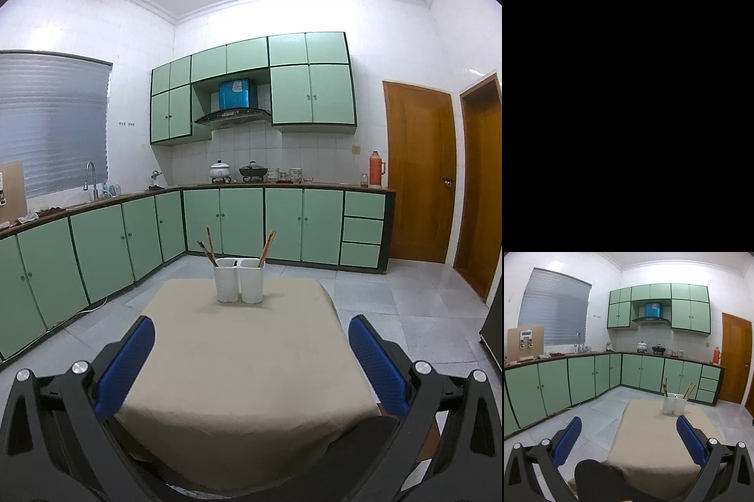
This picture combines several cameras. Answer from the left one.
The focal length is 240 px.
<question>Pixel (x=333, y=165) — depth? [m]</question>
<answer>about 2.339m</answer>
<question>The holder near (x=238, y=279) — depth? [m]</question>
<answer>about 0.710m</answer>
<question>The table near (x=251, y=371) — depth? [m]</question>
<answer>about 0.454m</answer>
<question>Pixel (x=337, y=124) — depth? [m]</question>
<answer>about 1.828m</answer>
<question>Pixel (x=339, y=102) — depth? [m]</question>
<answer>about 1.724m</answer>
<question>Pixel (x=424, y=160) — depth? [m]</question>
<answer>about 1.921m</answer>
